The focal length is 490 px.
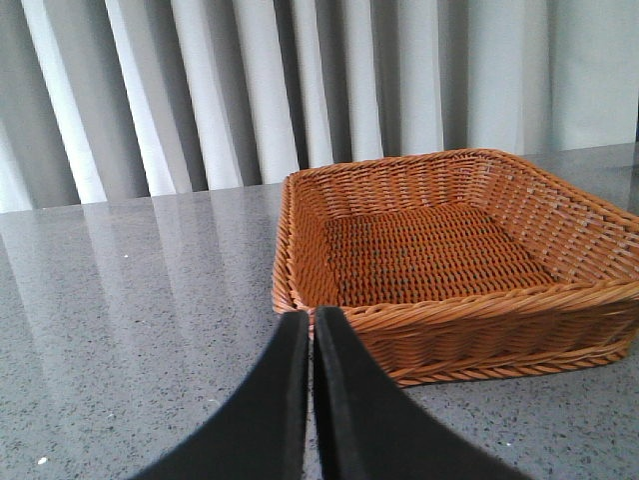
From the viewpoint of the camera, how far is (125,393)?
1.061 ft

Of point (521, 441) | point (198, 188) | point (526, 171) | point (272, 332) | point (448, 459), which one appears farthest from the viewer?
point (198, 188)

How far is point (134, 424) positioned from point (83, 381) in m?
0.070

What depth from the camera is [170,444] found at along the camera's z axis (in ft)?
0.907

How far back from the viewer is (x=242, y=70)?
756 millimetres

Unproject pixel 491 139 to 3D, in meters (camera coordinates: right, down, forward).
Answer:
(0.267, -0.122, 0.765)

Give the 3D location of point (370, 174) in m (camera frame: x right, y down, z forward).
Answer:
(0.057, -0.049, 0.552)

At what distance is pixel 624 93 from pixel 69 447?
2.646 feet

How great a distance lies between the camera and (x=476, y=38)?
0.719m

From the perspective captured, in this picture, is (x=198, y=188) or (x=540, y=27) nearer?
(x=540, y=27)

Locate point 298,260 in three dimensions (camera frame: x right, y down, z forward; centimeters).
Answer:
(-1.6, 3.0, 34.9)

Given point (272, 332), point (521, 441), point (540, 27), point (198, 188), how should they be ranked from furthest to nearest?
point (198, 188)
point (540, 27)
point (272, 332)
point (521, 441)

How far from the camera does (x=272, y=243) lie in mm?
533

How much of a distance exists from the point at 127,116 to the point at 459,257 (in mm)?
574

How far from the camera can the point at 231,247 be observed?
0.536 meters

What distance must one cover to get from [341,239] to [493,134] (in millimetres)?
389

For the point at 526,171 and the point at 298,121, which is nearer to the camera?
the point at 526,171

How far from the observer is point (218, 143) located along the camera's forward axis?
755 mm

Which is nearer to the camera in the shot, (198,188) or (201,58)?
(201,58)

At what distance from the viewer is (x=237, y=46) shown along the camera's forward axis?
74.2 centimetres

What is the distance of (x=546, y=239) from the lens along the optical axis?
1.341 ft

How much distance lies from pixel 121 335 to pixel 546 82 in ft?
2.209

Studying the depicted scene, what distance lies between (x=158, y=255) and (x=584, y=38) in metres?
0.666
